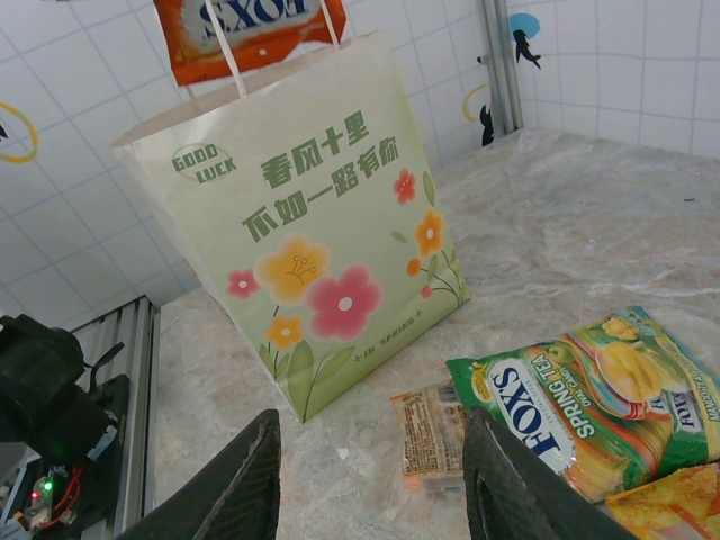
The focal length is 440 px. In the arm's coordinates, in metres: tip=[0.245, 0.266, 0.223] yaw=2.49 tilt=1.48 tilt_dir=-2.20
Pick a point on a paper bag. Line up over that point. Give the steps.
Paper bag: at (315, 236)
Going straight down, the gripper lands: below the image
Error right in the image ≈ -0.058 m
Error up in the image ≈ 0.220 m
Image right, in the arm's axes = (cos(yaw), sin(yaw)) = (cos(2.49), sin(2.49)) = (-0.795, 0.606)
Image up, in the arm's axes = (-sin(yaw), cos(yaw)) = (-0.606, -0.795)
Move = error right × image right + error up × image up = -0.058 × (-0.795, 0.606) + 0.220 × (-0.606, -0.795) = (-0.087, -0.210) m
New position = tip + move = (0.245, 0.266) + (-0.087, -0.210) = (0.158, 0.056) m
Distance to move = √((-0.087)² + (-0.210)²) = 0.227 m
Lined up already (within 0.02 m)? 0.227 ≥ 0.02, so no
